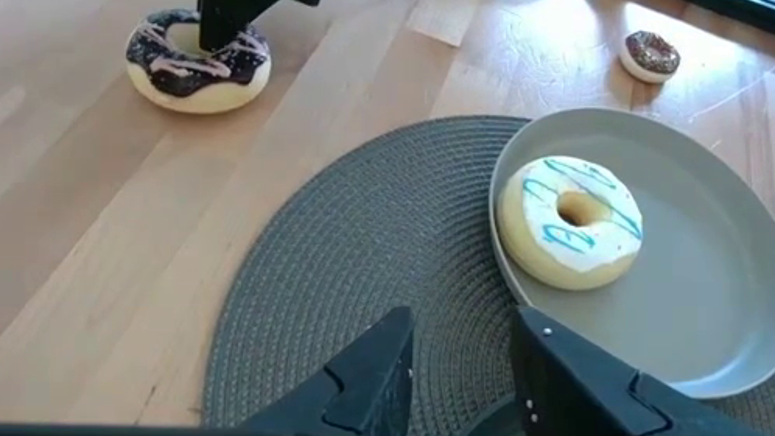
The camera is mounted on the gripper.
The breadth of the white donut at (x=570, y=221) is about 80 mm.
